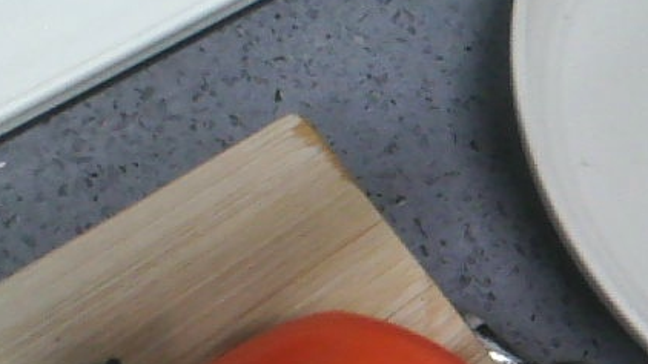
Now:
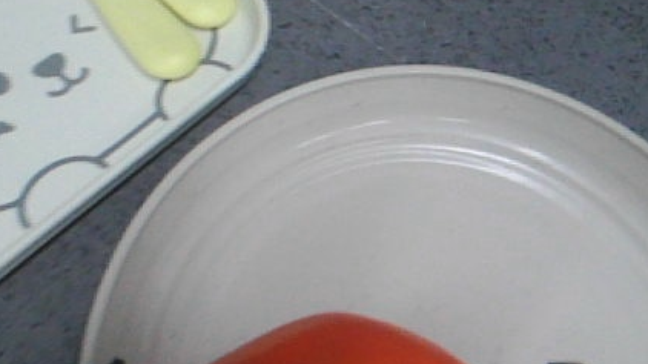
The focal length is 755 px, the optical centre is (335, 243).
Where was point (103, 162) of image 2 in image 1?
out of view
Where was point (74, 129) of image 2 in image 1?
out of view
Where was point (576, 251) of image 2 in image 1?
out of view
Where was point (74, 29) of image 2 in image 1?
out of view
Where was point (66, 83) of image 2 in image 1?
out of view
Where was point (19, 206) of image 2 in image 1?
out of view
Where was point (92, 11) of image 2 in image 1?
out of view
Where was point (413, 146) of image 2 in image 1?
out of view
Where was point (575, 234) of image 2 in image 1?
out of view
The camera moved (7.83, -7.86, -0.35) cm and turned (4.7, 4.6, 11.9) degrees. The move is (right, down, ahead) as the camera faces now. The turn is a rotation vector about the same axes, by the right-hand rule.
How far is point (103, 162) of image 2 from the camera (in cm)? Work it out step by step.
Match in image 1: out of view, so can't triangulate
Estimated depth ≈ 22.9 cm
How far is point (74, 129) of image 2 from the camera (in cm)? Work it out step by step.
Match in image 1: out of view, so can't triangulate
Estimated depth ≈ 23.2 cm
